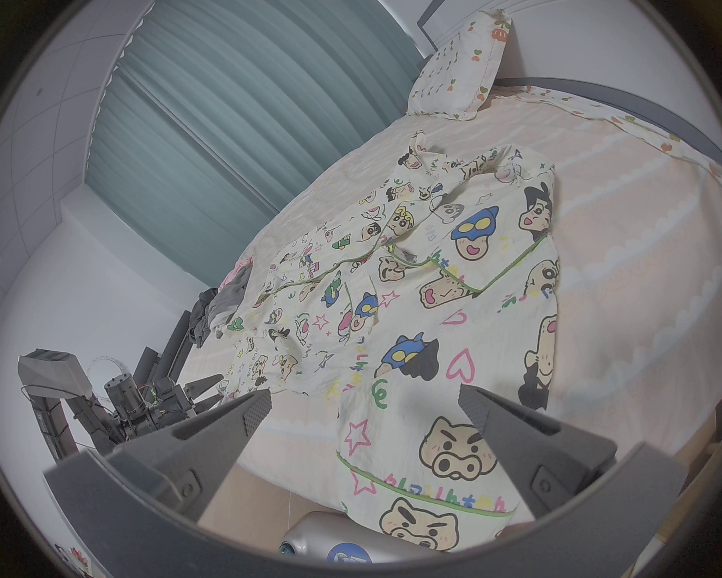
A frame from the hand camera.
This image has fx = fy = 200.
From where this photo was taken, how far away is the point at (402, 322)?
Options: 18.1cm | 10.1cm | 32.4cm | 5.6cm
18.1cm
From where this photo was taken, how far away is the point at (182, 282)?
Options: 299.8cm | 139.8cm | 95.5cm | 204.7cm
204.7cm
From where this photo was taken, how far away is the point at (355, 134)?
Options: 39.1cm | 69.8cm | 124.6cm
124.6cm
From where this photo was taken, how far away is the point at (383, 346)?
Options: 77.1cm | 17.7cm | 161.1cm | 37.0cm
17.7cm
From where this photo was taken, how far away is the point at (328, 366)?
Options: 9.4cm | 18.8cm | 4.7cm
18.8cm
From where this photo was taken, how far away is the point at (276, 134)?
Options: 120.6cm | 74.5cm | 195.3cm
120.6cm
